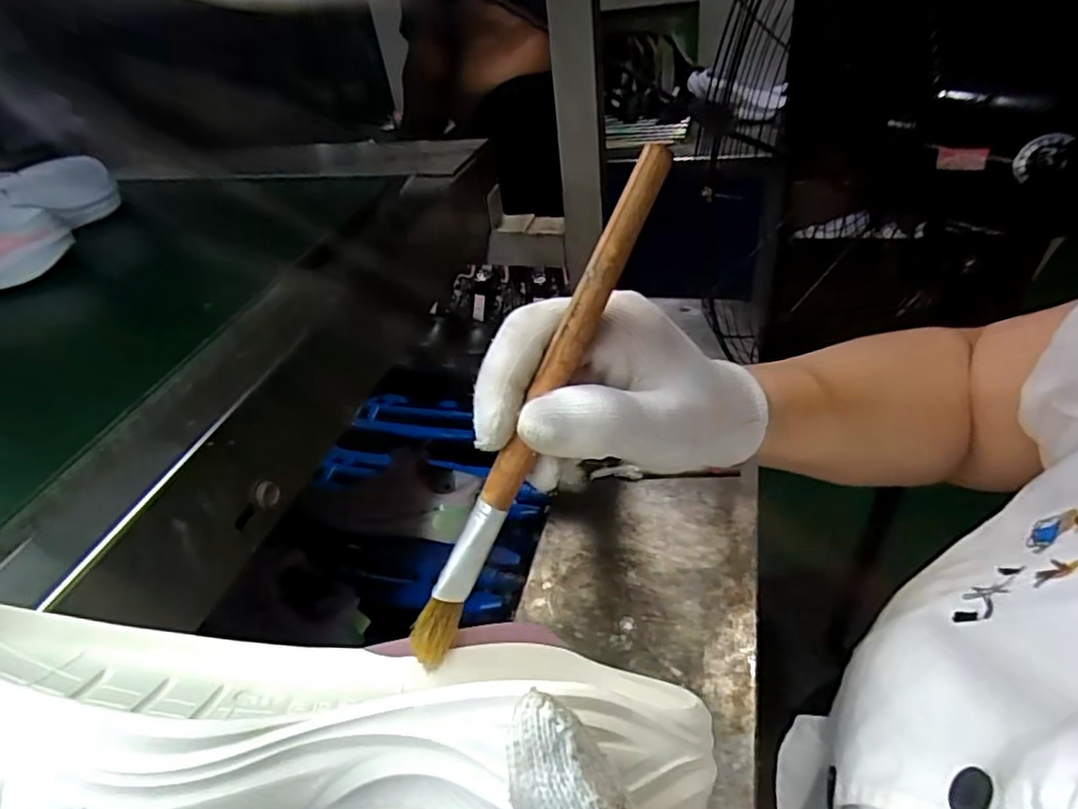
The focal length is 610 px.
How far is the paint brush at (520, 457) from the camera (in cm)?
20.6
